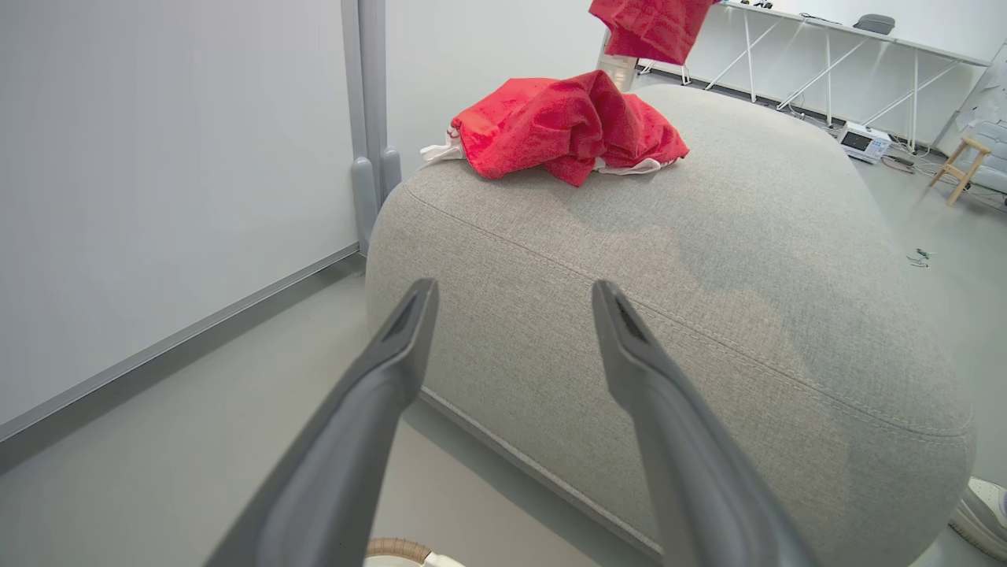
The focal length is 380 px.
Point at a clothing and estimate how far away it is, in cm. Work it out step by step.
Location: (554, 123)
Edges: (548, 78), (557, 176)
Apparent size = √((557 - 548)² + (176 - 78)²) = 98 px
True size ≈ 8.9 cm
Depth = focal length × true size / apparent size = 380 × 8.9 / 98 = 34.5 cm
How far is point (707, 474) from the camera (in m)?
0.057
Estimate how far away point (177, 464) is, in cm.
43.6
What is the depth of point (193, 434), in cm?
46.8
